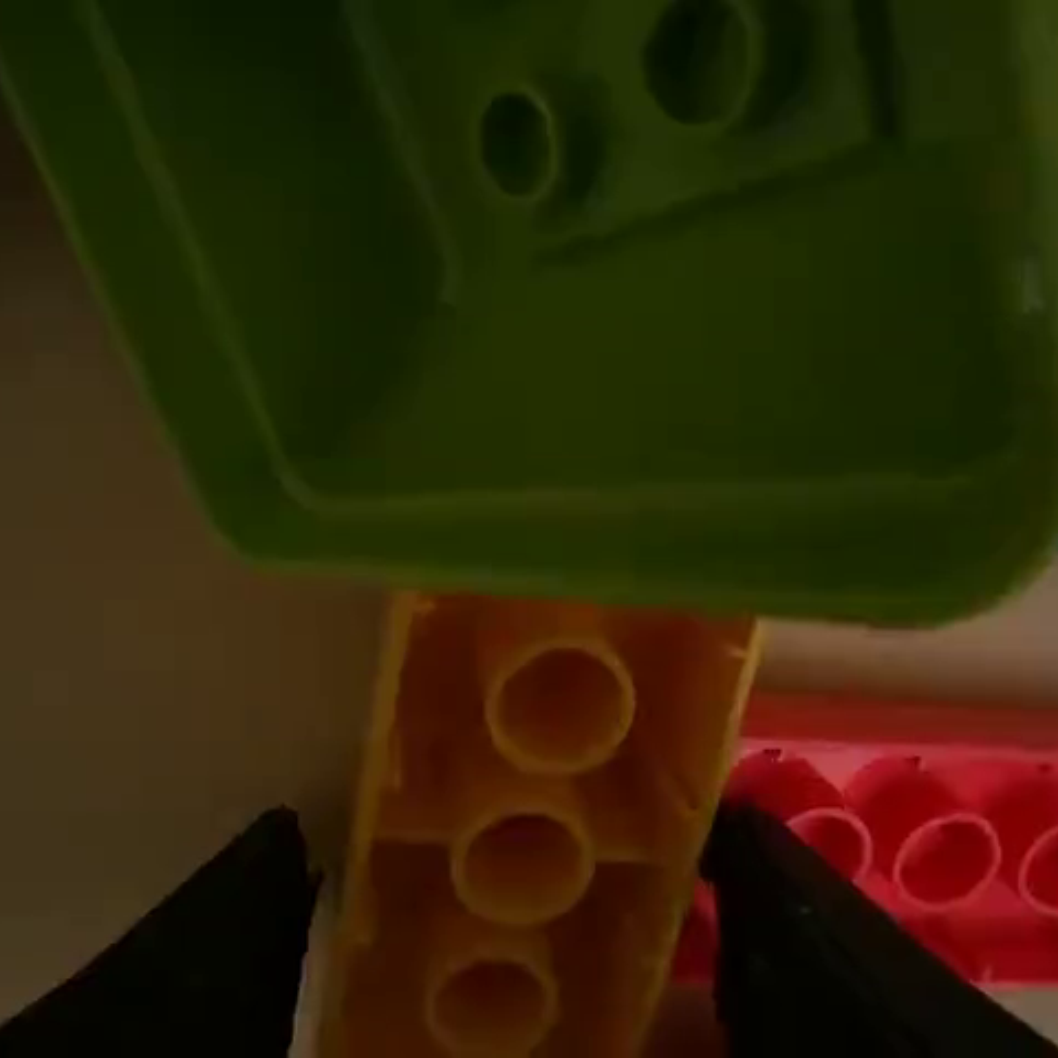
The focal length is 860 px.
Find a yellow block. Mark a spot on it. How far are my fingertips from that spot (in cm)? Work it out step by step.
Where the fingertips would meet: pixel (514, 849), depth ~ 9.5 cm
Yellow block: pixel (525, 867), depth ~ 8.0 cm
Ahead = object depth - fingertip depth = 8.0 - 9.5 = -1.5 cm
Right of the fingertips ~ 0.1 cm
Down from the fingertips ~ -0.4 cm
Straight-line distance = sqrt(ahead**2 + right**2 + down**2) = sqrt((-1.5)**2 + 0.1**2 + (-0.4)**2) = 1.6 cm
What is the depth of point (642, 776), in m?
0.083
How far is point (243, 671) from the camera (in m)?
0.096
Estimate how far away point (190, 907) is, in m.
0.069
